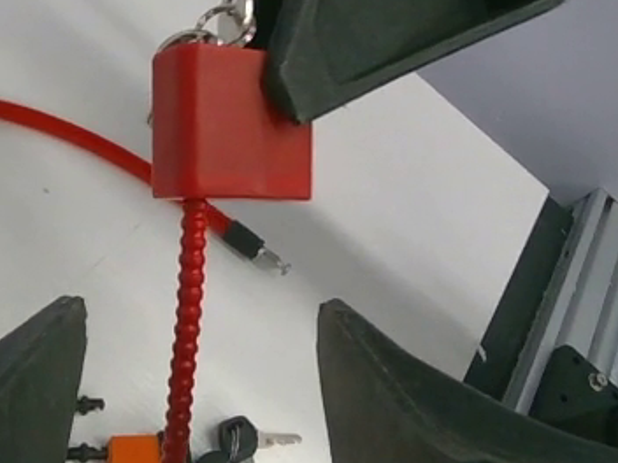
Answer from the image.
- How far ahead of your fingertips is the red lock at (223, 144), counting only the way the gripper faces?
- Approximately 2.0 cm.
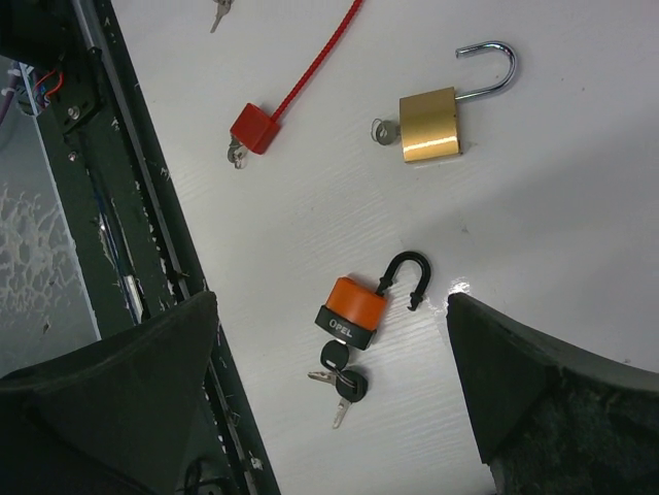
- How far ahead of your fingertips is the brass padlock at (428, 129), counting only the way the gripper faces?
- Approximately 16.7 cm.
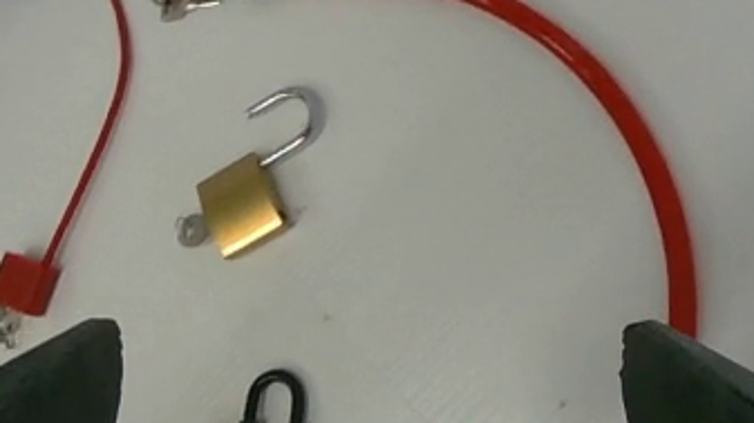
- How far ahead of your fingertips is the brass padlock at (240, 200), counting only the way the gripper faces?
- Approximately 23.9 cm.
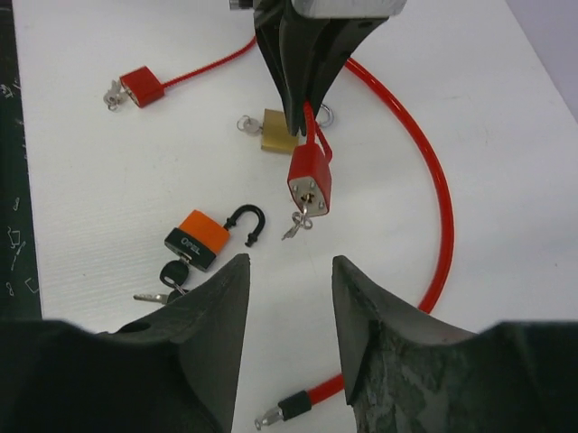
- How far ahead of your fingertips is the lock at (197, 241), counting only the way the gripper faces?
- Approximately 10.5 cm.
